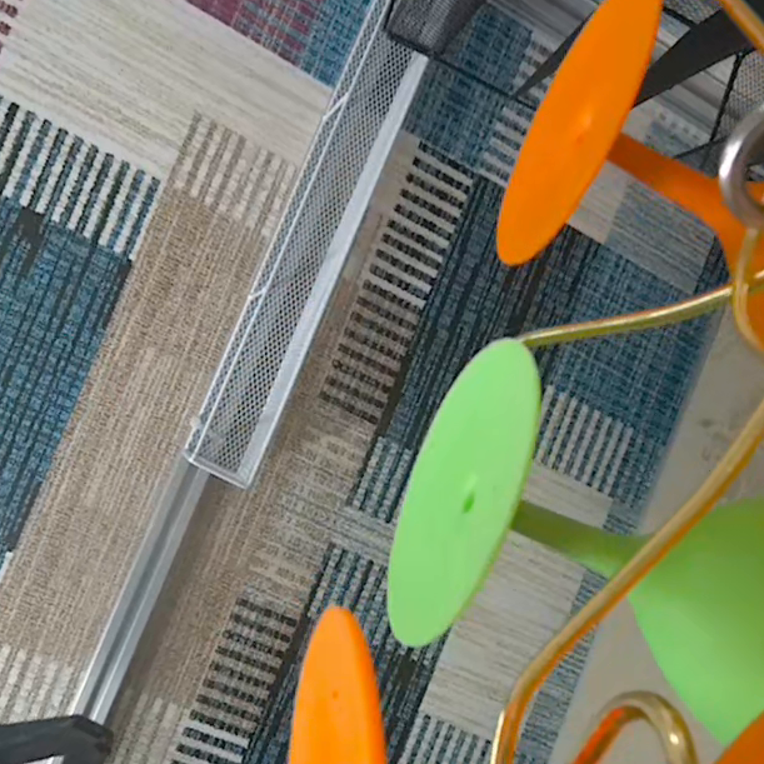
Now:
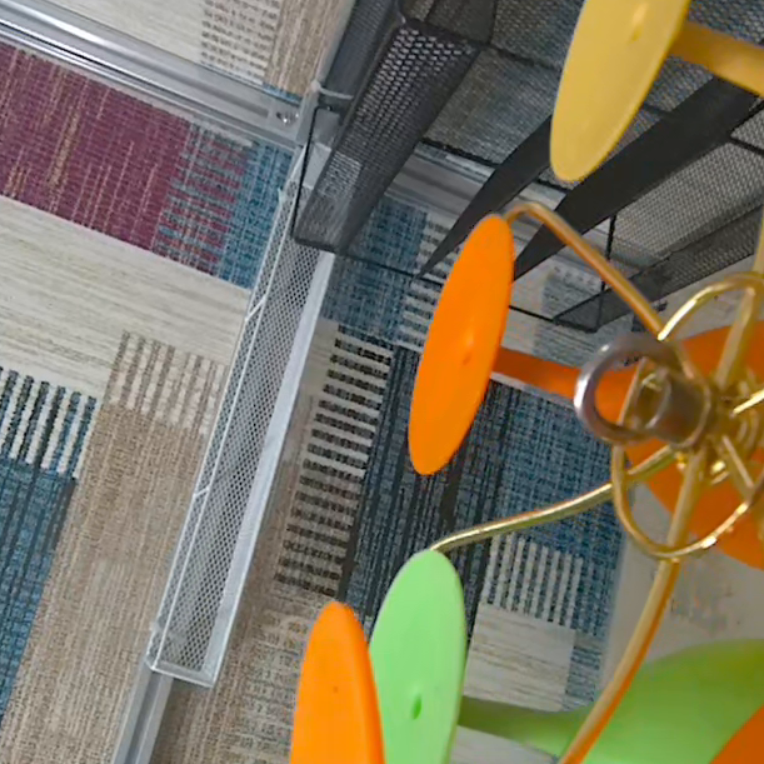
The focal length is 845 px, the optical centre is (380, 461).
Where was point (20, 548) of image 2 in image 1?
[71, 322]
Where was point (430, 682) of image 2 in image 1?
[488, 477]
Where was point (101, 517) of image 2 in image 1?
[154, 304]
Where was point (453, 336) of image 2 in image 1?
[566, 118]
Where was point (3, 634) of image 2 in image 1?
[47, 405]
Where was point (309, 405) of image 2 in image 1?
[377, 223]
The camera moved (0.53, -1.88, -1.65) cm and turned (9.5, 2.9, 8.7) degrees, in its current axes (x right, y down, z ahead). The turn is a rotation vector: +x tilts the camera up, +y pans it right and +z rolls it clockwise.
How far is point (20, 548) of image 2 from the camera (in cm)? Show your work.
Match in image 1: (71, 322)
Lens distortion: small, but non-square pixels can throw off triangulation
Depth by eye ≈ 72.7 cm
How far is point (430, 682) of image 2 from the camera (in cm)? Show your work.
Match in image 1: (488, 477)
Lens distortion: small, but non-square pixels can throw off triangulation
Depth by eye ≈ 21.5 cm
